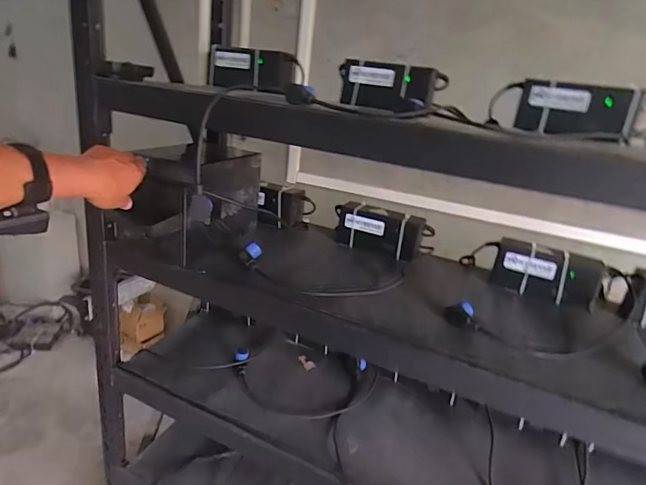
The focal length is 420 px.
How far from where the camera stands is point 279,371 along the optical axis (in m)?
0.958

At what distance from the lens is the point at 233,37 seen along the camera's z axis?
1450 millimetres

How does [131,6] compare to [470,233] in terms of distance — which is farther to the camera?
[470,233]

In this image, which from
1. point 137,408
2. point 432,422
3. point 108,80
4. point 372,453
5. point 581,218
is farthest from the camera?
point 137,408

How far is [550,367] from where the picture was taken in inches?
23.41

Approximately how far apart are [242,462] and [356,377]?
0.357 metres

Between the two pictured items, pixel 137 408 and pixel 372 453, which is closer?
pixel 372 453

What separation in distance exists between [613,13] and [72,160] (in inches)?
49.96

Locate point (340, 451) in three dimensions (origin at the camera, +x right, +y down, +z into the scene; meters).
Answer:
(0.033, 0.389, 0.788)

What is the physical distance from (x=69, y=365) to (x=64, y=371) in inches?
1.07

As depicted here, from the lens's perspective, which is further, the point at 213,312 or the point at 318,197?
the point at 318,197

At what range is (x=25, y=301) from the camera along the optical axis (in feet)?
7.018

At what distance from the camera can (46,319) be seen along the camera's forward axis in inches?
82.98

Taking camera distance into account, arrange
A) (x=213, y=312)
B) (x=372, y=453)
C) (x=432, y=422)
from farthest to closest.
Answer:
(x=213, y=312), (x=432, y=422), (x=372, y=453)

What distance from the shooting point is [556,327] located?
2.255 ft

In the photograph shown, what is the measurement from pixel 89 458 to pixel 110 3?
57.78 inches

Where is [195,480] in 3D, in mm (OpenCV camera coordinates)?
(-303, 565, 1001)

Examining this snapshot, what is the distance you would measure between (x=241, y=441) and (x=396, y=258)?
47.6cm

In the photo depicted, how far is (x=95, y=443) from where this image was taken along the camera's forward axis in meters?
1.550

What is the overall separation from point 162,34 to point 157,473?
99.0 centimetres

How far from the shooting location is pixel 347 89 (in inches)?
35.60

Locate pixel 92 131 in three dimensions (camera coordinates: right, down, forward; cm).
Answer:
(-42.2, -20.2, 76.1)

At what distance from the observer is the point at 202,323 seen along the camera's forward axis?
3.591ft
